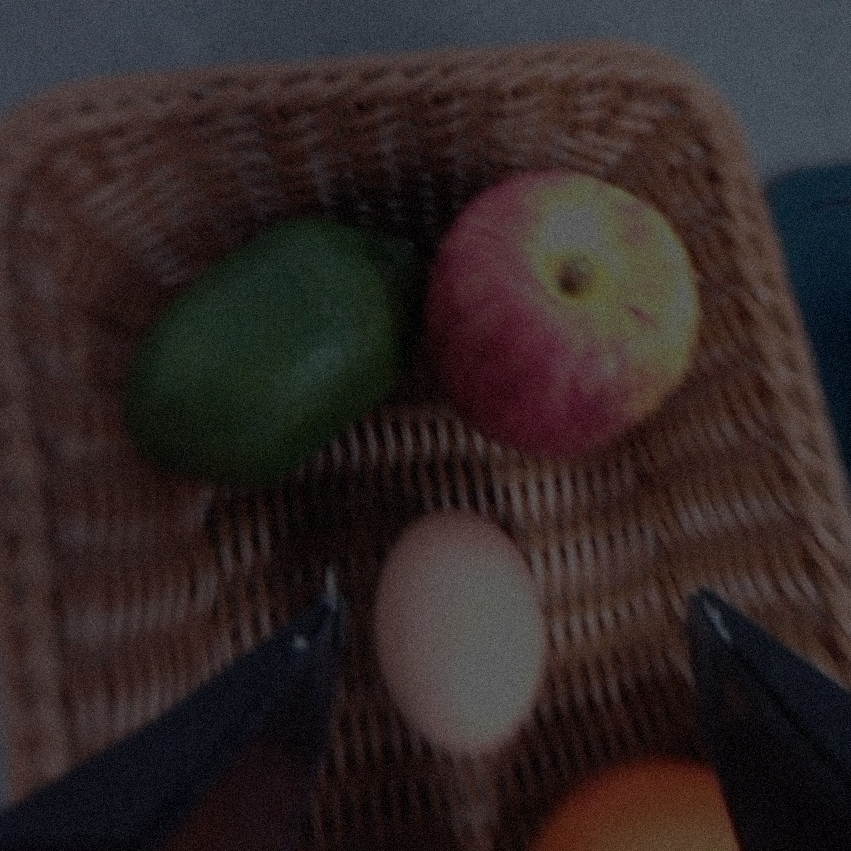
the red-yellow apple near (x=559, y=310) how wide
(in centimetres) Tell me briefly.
It measures about 6.8 centimetres.
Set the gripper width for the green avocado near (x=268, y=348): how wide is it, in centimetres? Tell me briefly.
Around 5.1 centimetres across.
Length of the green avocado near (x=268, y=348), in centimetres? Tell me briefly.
Roughly 8.7 centimetres.
